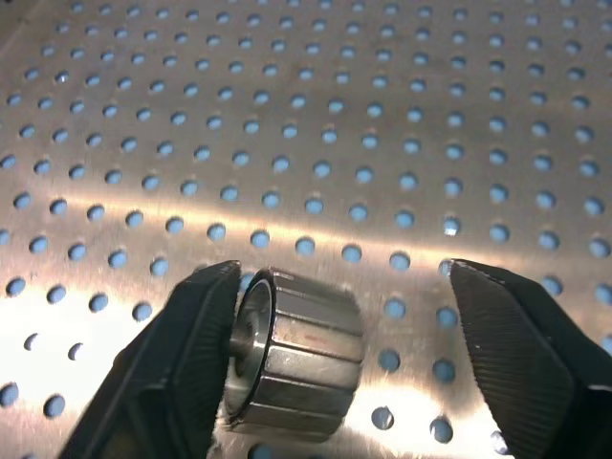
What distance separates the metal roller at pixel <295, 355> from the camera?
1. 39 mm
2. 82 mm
2. 82 mm
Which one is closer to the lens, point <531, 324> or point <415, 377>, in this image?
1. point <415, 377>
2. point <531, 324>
2. point <531, 324>
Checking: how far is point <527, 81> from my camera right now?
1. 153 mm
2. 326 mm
1. 153 mm
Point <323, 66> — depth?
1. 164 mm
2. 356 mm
1. 164 mm
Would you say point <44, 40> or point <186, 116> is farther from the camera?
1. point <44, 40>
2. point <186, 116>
1. point <44, 40>
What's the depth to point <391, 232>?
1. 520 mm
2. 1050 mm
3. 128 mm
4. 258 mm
3. 128 mm
